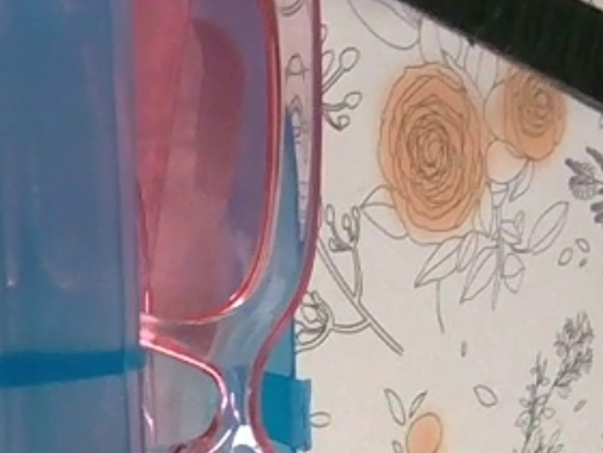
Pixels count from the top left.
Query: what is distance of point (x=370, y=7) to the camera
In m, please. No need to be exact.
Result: approx. 0.21 m
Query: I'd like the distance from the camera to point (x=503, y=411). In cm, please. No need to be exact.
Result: approx. 24 cm
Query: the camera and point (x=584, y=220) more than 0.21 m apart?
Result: yes
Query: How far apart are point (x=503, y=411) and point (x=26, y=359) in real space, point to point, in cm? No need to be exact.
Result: approx. 19 cm
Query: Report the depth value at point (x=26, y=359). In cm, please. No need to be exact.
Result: approx. 7 cm
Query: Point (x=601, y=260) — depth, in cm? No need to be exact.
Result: approx. 28 cm
